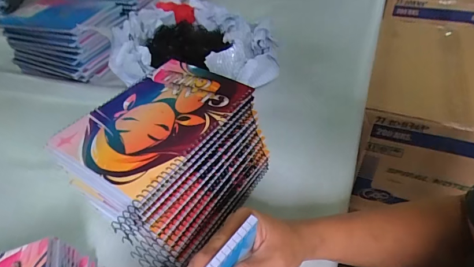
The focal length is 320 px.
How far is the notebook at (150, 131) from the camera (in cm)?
37.6
